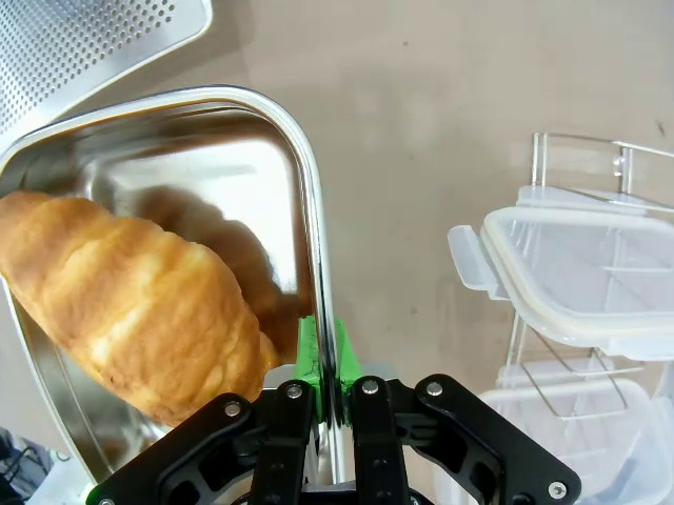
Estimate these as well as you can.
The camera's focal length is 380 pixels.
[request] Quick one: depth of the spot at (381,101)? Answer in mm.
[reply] 267 mm
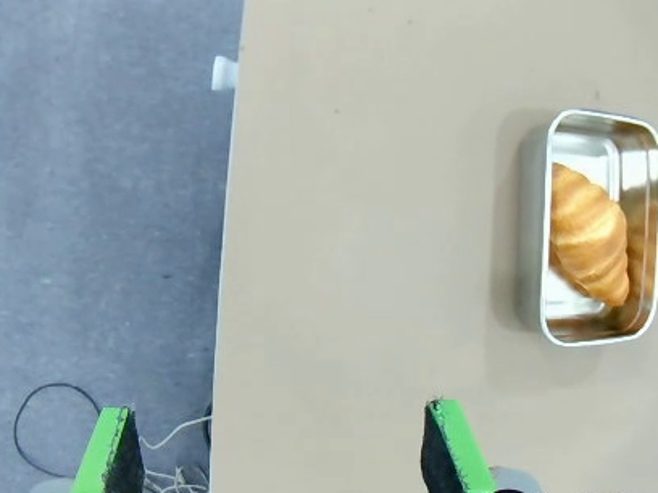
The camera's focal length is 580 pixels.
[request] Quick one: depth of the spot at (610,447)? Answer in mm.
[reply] 523 mm
